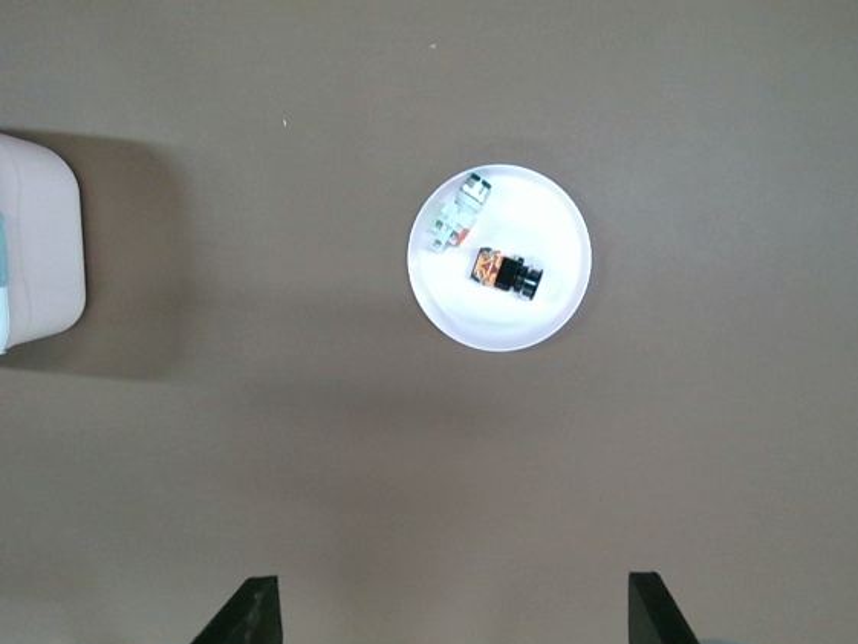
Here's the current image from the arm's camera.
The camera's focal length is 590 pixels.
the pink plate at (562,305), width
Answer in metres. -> 0.185m wide.
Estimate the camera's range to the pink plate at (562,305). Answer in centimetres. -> It's about 60.8cm away.
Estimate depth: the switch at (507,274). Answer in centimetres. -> Close to 58.4cm.
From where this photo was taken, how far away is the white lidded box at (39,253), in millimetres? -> Roughly 553mm from the viewpoint.
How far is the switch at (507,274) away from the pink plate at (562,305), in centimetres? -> Roughly 6.7cm in a straight line.
